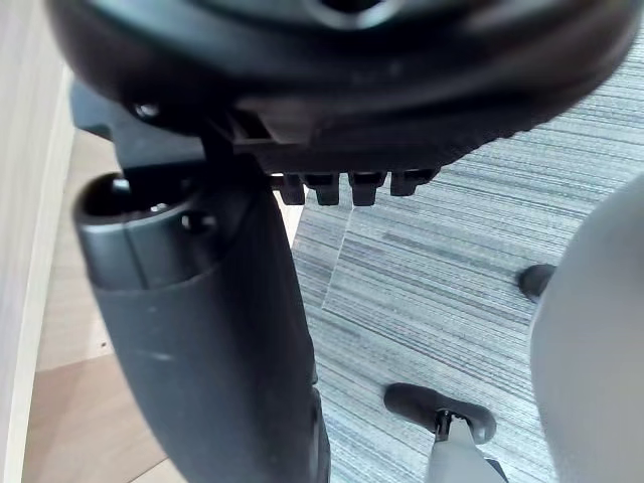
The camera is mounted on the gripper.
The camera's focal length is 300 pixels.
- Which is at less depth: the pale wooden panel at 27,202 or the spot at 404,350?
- the pale wooden panel at 27,202
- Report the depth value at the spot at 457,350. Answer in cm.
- 55.2 centimetres
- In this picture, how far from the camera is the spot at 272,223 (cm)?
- 6.4 centimetres
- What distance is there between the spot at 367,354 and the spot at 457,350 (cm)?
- 17.1 centimetres
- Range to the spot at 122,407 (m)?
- 0.604 metres
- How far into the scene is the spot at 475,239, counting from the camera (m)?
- 0.542 metres
